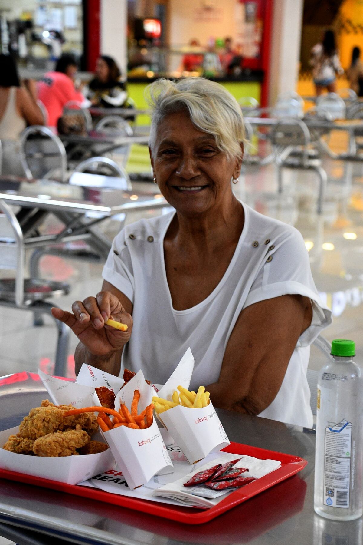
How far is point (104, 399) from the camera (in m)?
2.093
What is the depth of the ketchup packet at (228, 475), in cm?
197.2
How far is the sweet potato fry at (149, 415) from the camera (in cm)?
196.6
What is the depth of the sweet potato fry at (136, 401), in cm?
200.7
